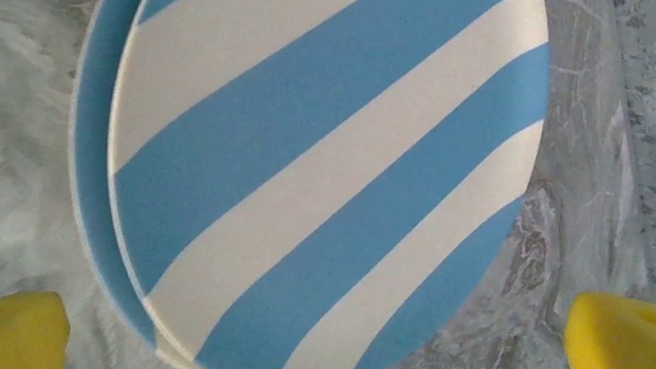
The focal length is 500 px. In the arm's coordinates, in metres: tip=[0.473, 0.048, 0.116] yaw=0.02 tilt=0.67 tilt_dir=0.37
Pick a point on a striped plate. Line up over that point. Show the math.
Striped plate: pixel (329, 106)
Where the gripper would land: (183, 215)
Error right in the picture: about 0.055 m
Error up in the picture: about 0.024 m
Picture right, in the arm's axes = (cos(yaw), sin(yaw)) = (cos(0.02), sin(0.02)) = (1.000, 0.020)
Picture up, in the arm's axes = (-sin(yaw), cos(yaw)) = (-0.020, 1.000)
Move = error right * picture right + error up * picture up = 0.055 * (1.000, 0.020) + 0.024 * (-0.020, 1.000) = (0.055, 0.025) m
New position = tip + move = (0.473, 0.048) + (0.055, 0.025) = (0.528, 0.073) m
Length of the move = sqrt(0.055^2 + 0.025^2) = 0.060 m
Already lined up (within 0.02 m)? 0.060 >= 0.02, so no
